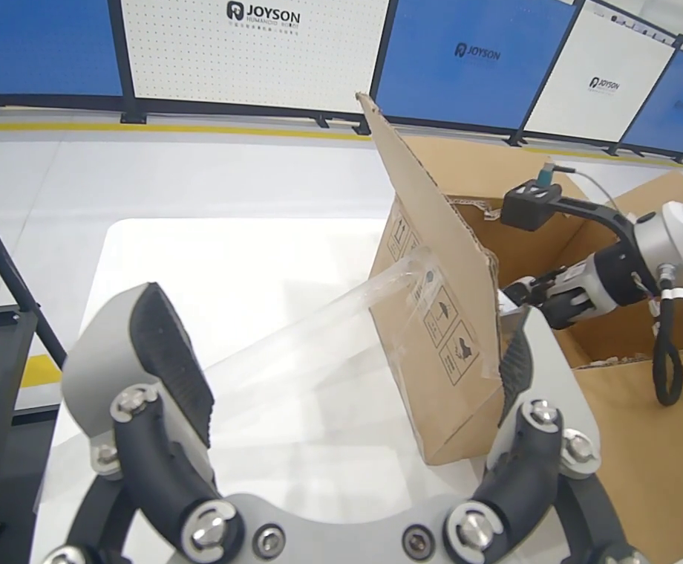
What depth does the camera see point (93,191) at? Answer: about 1566 millimeters
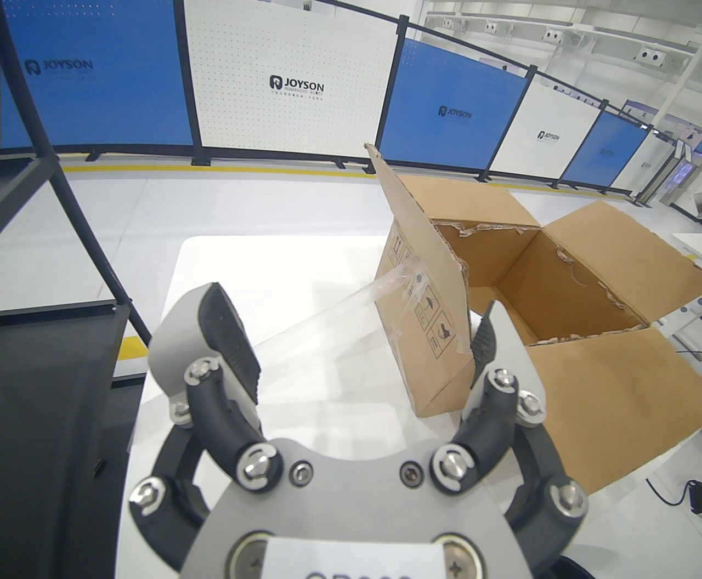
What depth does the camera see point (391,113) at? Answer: about 2185 millimeters
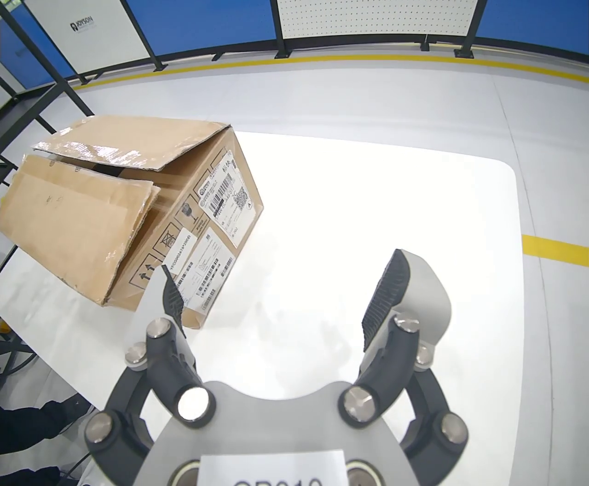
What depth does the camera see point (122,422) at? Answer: about 62 millimeters
